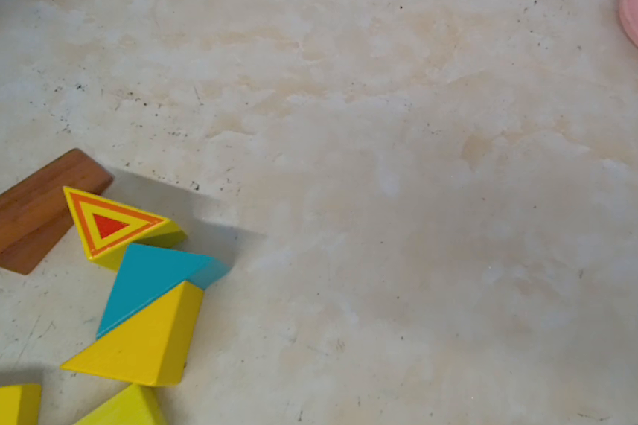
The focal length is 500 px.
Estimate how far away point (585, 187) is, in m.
0.27
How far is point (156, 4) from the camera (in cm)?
30.5
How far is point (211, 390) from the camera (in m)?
0.23
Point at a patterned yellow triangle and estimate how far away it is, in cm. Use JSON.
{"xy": [112, 222], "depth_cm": 22.9}
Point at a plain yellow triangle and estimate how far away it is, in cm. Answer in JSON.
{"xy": [142, 353], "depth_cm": 21.2}
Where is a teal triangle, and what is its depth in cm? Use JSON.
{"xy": [157, 269], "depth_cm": 22.2}
